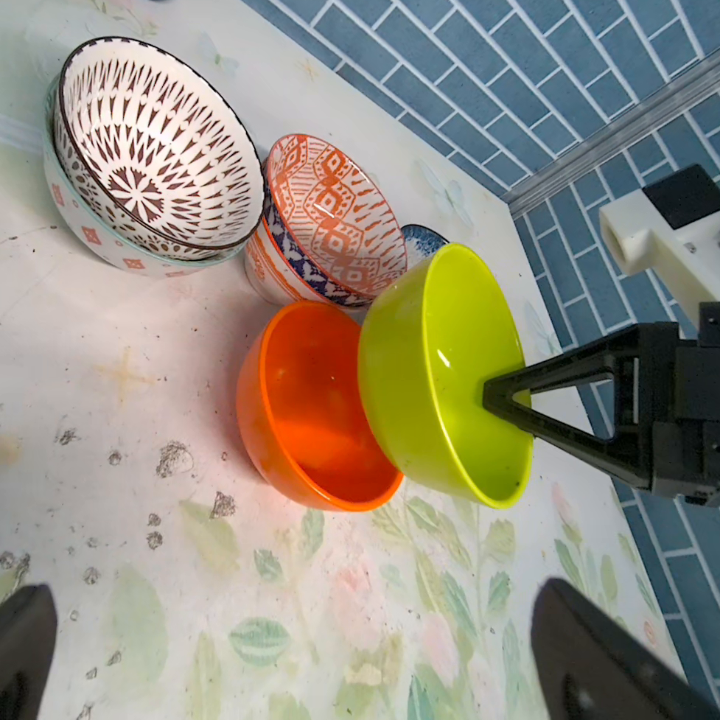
How far left/right must the TCP travel to sit in line with the white lattice bowl at (155, 150)? Give it in cm. Round it.
Answer: 8 centimetres to the left.
How far in front of the end effector tip, along its axis, is the white lattice bowl at (155, 150)? Give it in cm. Round it.
Answer: Approximately 24 centimetres.
Give the along-axis distance from the fingertip plane to the orange-white patterned bowl at (326, 218). Give it in cm. Round it.
Answer: Approximately 29 centimetres.
Check whether the orange-white patterned bowl at (326, 218) lies right of the TCP. Answer yes or no.
Answer: Yes.
From the tips of the fingers, how far forward along the approach axis is the orange bowl at (302, 410)? Give it in cm. Round it.
Answer: Approximately 17 centimetres.
